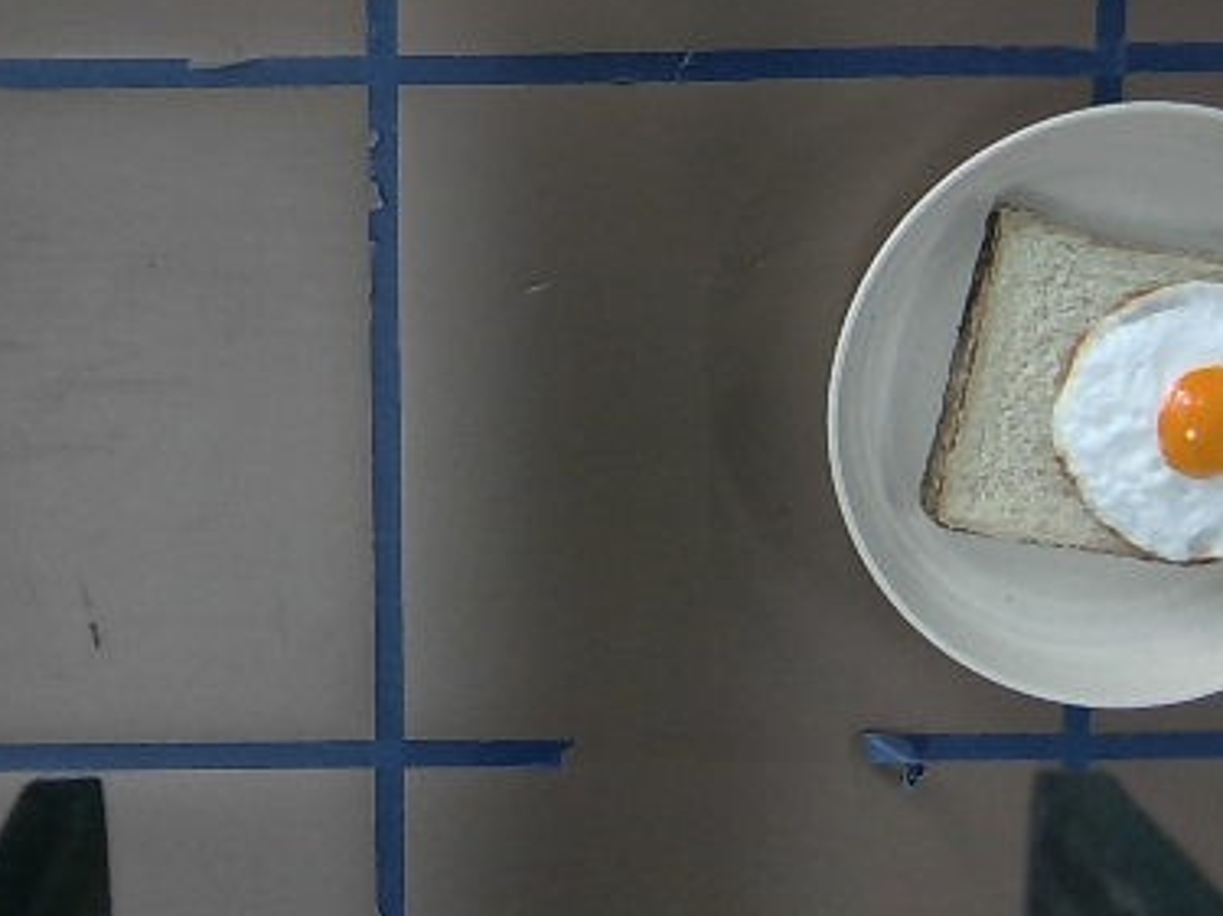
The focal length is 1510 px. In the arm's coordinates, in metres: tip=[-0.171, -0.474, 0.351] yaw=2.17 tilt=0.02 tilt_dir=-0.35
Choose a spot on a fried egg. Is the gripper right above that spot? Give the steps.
Fried egg: at (1198, 412)
Going straight down, the gripper lands at: (486, 321)
Offset right in the picture: about 0.228 m
Offset up in the picture: about -0.028 m
Picture right, in the arm's axes = (cos(yaw), sin(yaw)) = (cos(2.17), sin(2.17)) = (-0.564, 0.826)
Picture up, in the arm's axes = (-sin(yaw), cos(yaw)) = (-0.826, -0.564)
Move = offset right * picture right + offset up * picture up = 0.228 * (-0.564, 0.826) + (-0.028) * (-0.826, -0.564) = (-0.105, 0.204) m
Target = tip + move = (-0.171, -0.474) + (-0.105, 0.204) = (-0.276, -0.270) m
Length of the move = sqrt((-0.105)^2 + 0.204^2) = 0.229 m
Lined up (within 0.02 m)? 0.229 >= 0.02, so no
